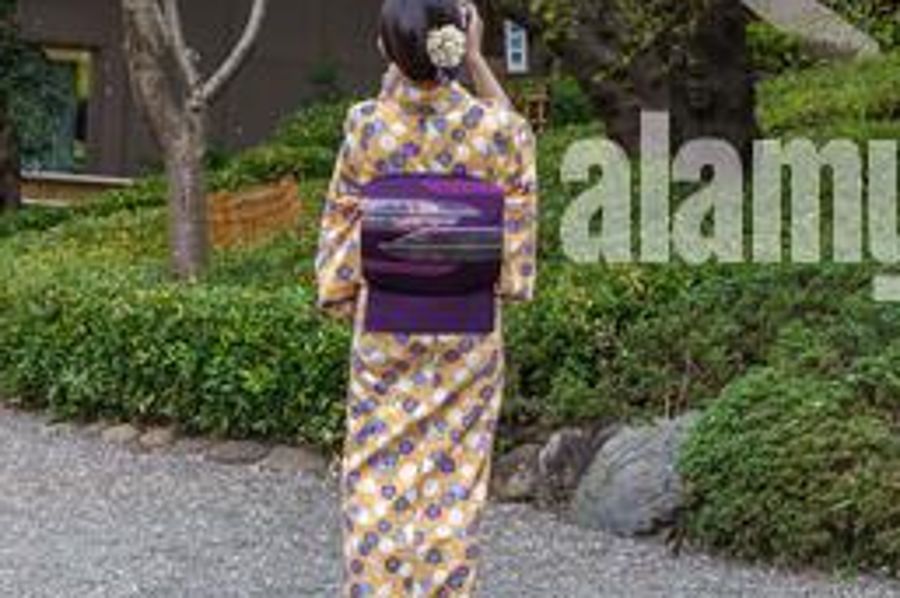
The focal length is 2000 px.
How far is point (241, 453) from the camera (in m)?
9.07
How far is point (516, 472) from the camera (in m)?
8.20
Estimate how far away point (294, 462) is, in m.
8.86
